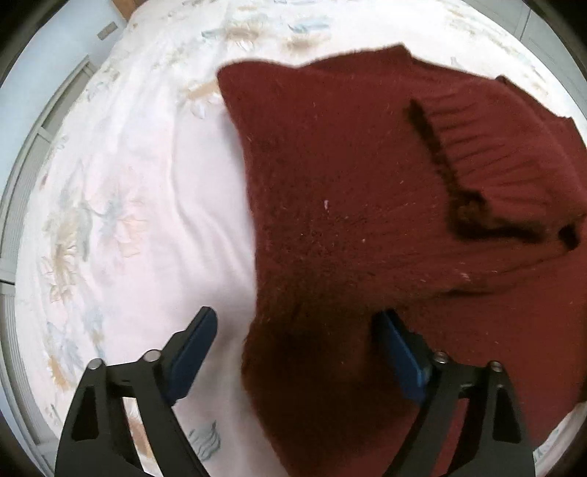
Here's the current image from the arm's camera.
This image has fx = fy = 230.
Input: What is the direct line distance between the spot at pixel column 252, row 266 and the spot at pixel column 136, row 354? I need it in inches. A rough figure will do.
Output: roughly 4 inches
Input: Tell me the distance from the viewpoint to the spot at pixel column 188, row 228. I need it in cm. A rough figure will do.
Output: roughly 14 centimetres
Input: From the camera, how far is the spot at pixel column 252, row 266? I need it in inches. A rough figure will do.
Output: roughly 5 inches
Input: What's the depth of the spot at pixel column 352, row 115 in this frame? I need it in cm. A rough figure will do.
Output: roughly 12 centimetres
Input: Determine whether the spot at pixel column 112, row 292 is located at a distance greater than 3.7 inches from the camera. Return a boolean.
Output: true
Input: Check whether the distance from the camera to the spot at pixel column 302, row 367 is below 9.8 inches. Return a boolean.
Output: true
